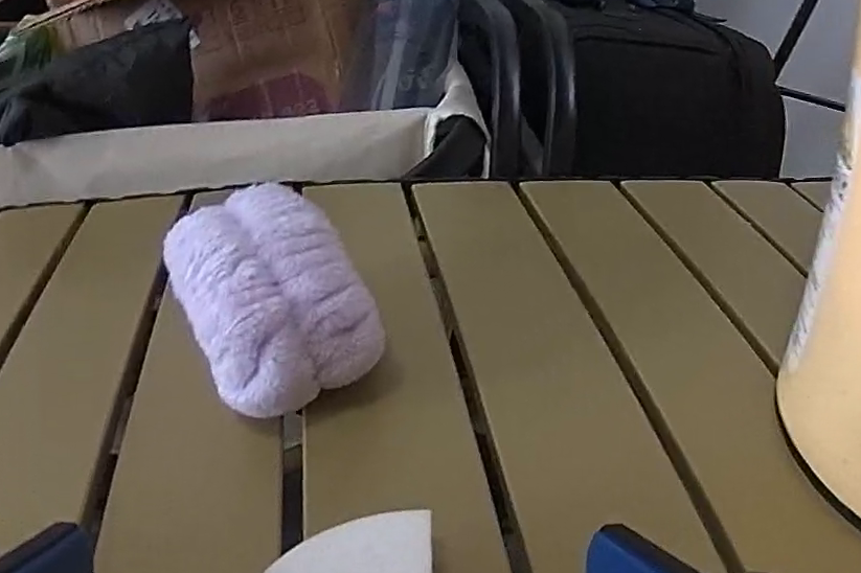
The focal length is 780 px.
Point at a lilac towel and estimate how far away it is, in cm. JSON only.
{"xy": [280, 313], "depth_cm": 22.2}
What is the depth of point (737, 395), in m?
0.249
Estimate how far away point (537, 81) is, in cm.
40.4
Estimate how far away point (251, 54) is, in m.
0.537
